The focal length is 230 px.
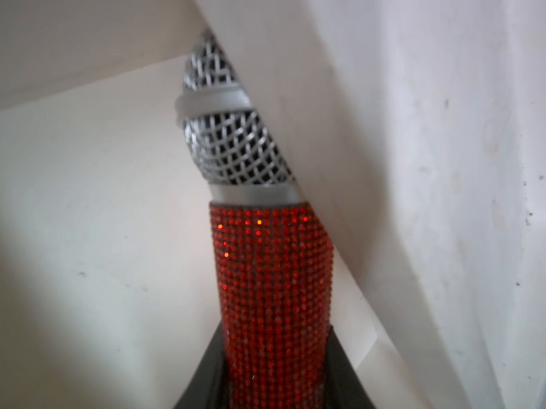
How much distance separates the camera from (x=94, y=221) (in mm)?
97

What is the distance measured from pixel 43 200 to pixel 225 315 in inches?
3.29

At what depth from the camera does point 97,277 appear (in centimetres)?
10.0

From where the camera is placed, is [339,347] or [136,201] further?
[136,201]

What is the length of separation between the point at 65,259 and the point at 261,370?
89 millimetres

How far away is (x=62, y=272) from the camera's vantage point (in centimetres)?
9.5

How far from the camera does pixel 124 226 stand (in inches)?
3.98

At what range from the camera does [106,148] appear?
0.095 meters

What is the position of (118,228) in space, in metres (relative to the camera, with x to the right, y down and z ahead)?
(-0.066, 0.009, 0.100)

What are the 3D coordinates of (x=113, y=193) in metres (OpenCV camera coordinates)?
(-0.067, -0.005, 0.098)

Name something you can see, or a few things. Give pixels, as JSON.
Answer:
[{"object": "mic", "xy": [271, 276]}]

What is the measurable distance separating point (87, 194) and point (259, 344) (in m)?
0.088

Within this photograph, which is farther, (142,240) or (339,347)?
(142,240)

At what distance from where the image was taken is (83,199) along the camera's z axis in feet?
0.309

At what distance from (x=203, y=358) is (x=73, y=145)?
0.088 m

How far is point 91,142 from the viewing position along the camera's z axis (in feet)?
0.303

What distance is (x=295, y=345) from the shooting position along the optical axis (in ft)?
0.200
